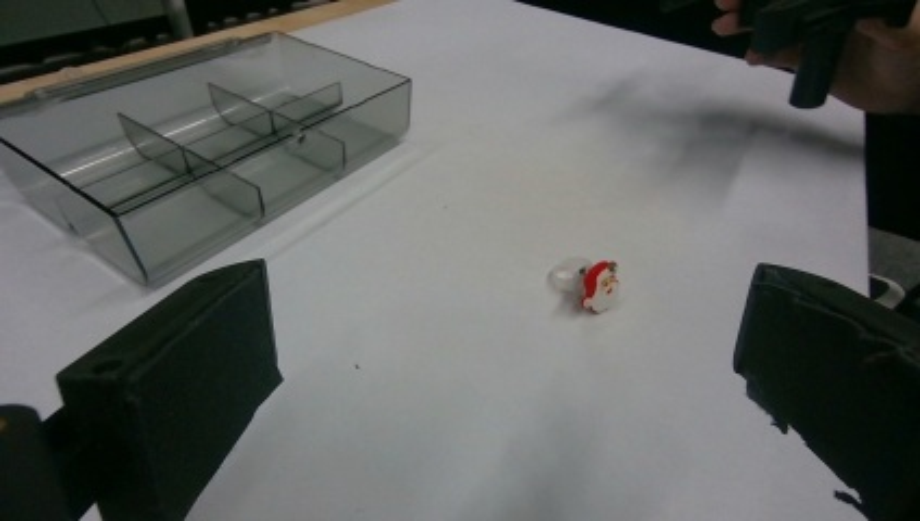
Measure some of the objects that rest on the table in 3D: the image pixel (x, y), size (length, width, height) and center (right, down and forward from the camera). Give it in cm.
- santa claus ring: [595, 285]; [3.4, 2.0, 2.4]; [5.9, 0.7, 22.4] cm

